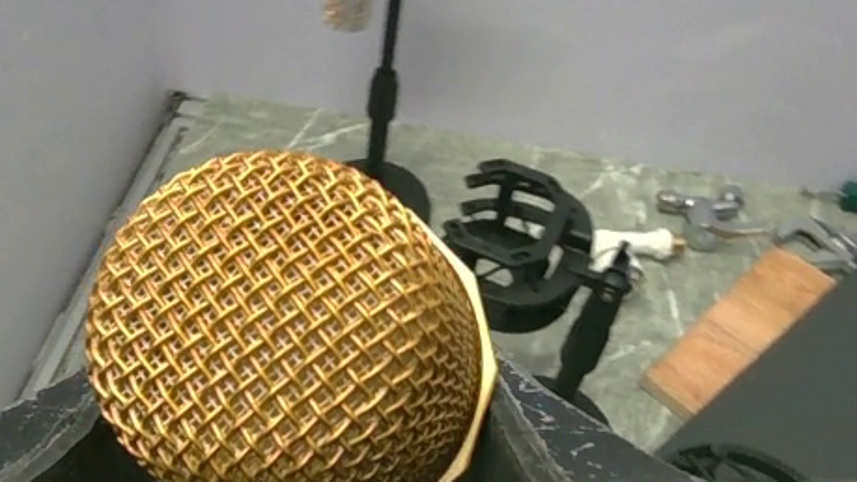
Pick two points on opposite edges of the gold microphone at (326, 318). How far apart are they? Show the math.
Physical size ≈ 4.4 cm
Edge pixels: (155, 479), (425, 226)
Apparent size = √((425 - 155)² + (479 - 226)²) = 370 px
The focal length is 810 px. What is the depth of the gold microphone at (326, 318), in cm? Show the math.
Distance = focal length · physical size / apparent size = 810 · 4.4 / 370 = 9.6 cm
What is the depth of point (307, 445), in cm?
9.1
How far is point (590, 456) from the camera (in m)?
0.084
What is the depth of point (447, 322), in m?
0.101
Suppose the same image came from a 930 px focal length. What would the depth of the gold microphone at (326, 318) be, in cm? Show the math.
Distance = focal length · physical size / apparent size = 930 · 4.4 / 370 = 11.1 cm
